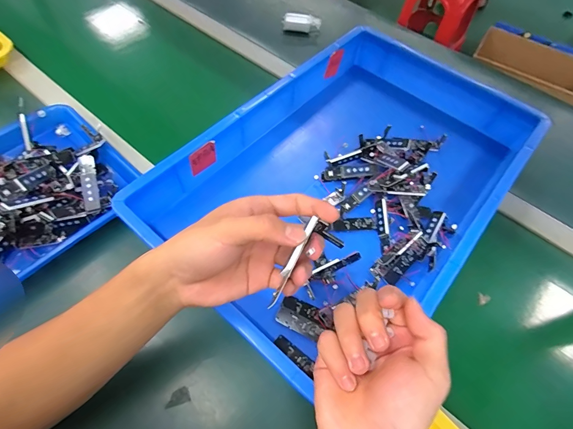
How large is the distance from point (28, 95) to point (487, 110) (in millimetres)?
826

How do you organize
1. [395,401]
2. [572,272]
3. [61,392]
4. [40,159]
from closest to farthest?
1. [395,401]
2. [61,392]
3. [40,159]
4. [572,272]

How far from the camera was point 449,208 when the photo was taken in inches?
19.99

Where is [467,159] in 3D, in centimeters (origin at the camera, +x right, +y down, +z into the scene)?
(30.5, -9.2, 56.5)

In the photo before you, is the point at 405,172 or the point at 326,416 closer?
the point at 326,416

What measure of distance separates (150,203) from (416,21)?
8.060 feet

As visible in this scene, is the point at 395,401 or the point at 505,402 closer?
the point at 395,401

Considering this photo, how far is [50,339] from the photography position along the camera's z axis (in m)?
0.278

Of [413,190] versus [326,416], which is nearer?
[326,416]

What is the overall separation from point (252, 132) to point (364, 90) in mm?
247

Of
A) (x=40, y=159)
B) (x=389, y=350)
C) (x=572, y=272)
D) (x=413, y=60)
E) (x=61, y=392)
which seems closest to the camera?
(x=389, y=350)

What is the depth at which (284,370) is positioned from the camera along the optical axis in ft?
1.052

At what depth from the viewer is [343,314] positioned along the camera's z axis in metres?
0.255

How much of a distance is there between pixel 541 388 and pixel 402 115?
0.492 m

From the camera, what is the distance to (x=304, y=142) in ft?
1.861

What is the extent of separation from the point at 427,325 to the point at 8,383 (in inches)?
13.20

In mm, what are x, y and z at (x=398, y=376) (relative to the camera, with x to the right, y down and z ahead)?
(72, 105, 216)

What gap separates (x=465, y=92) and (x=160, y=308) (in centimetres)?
61.1

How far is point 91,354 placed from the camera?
27.7 centimetres

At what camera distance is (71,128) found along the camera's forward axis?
55.0cm

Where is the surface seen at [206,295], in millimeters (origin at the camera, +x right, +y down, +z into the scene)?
(-63, 64, 262)

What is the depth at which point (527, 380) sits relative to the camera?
1.736ft

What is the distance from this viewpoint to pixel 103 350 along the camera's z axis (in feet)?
0.905
